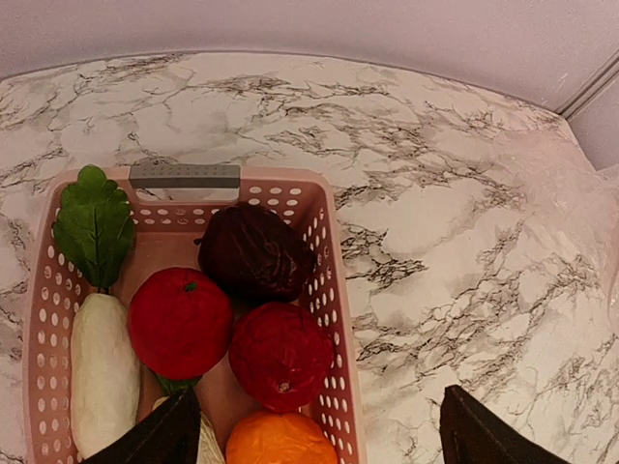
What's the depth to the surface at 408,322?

297 mm.

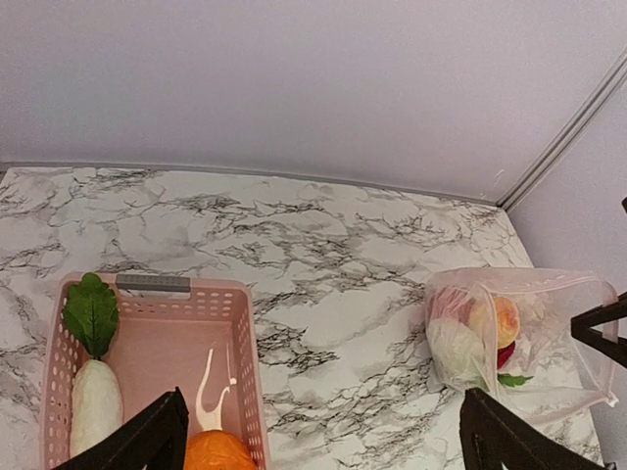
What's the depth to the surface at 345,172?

632 mm.

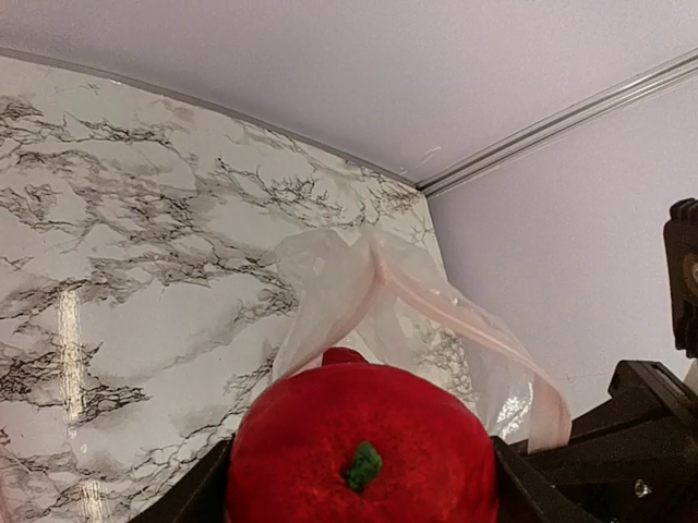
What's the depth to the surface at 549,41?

403 mm.

